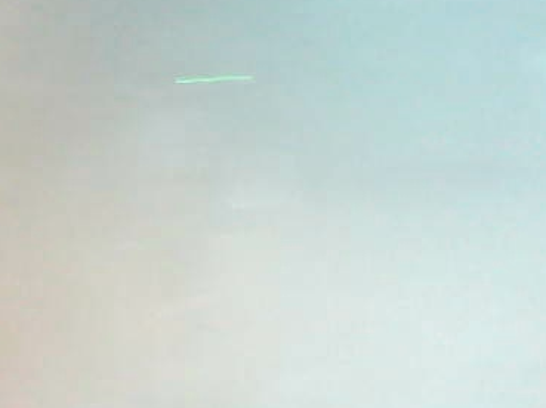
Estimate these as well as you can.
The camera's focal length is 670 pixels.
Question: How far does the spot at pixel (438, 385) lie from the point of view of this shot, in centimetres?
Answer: 32.3

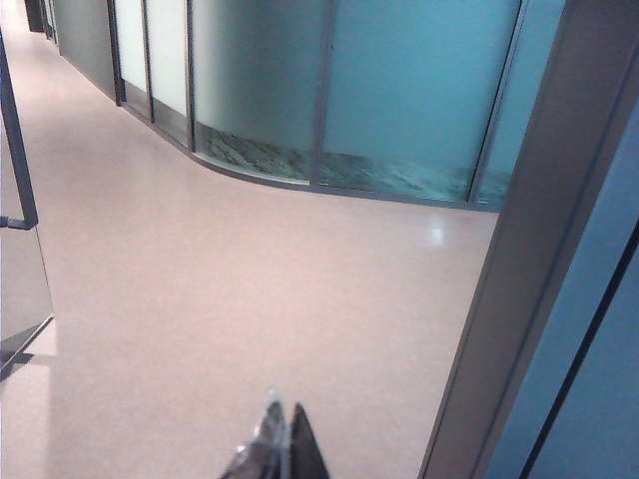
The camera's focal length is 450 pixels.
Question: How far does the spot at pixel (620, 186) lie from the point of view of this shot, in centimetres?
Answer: 20.4

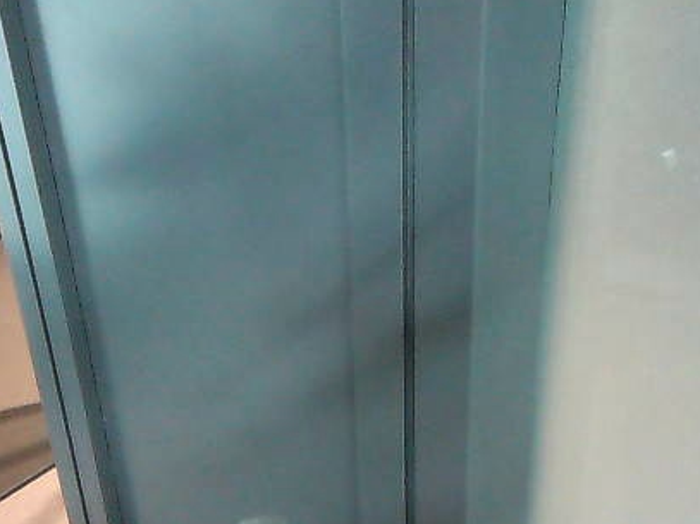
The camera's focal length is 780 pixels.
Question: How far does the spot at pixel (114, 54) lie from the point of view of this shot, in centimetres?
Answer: 36.2

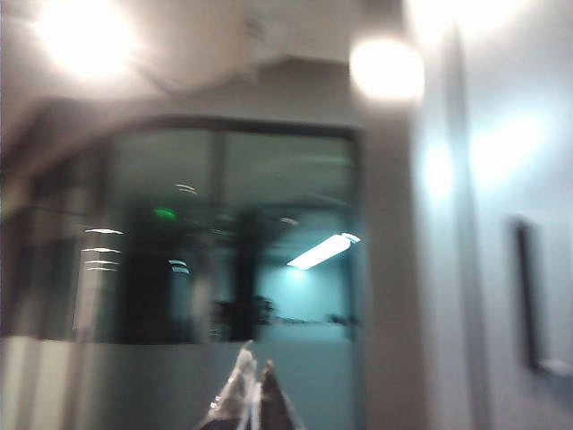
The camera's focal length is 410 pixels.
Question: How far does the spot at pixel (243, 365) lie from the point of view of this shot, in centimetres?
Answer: 9.3

